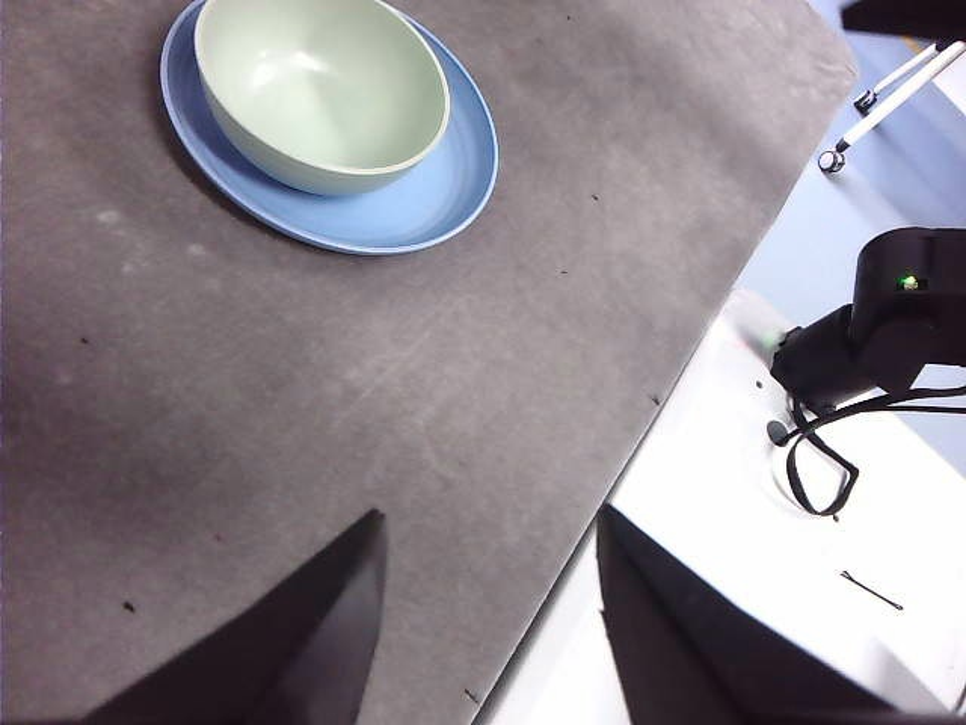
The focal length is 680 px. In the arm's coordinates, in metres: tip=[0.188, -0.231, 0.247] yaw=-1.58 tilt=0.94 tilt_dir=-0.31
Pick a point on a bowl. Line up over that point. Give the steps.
Bowl: pixel (316, 83)
Where the gripper would land: (306, 669)
Gap right in the image ≈ -0.043 m
Gap up in the image ≈ 0.338 m
Image right, in the arm's axes = (cos(yaw), sin(yaw)) = (cos(-1.58), sin(-1.58)) = (-0.009, -1.000)
Image up, in the arm's axes = (-sin(yaw), cos(yaw)) = (1.000, -0.009)
Move = gap right × image right + gap up × image up = -0.043 × (-0.009, -1.000) + 0.338 × (1.000, -0.009) = (0.338, 0.040) m
New position = tip + move = (0.188, -0.231) + (0.338, 0.040) = (0.526, -0.191) m
Length of the move = √(0.338² + 0.040²) = 0.340 m
Lined up before the move (within 0.02 m)? 0.340 ≥ 0.02, so no
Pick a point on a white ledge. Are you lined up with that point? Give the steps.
White ledge: pixel (710, 499)
Where the gripper would land: (306, 669)
Gap right in the image ≈ 0.245 m
Gap up in the image ≈ 0.112 m
Image right, in the arm's axes = (cos(yaw), sin(yaw)) = (cos(-1.58), sin(-1.58)) = (-0.009, -1.000)
Image up, in the arm's axes = (-sin(yaw), cos(yaw)) = (1.000, -0.009)
Move = gap right × image right + gap up × image up = 0.245 × (-0.009, -1.000) + 0.112 × (1.000, -0.009) = (0.110, -0.246) m
New position = tip + move = (0.188, -0.231) + (0.110, -0.246) = (0.298, -0.477) m
Length of the move = √(0.110² + (-0.246)²) = 0.269 m
Lined up (within 0.02 m)? 0.269 ≥ 0.02, so no
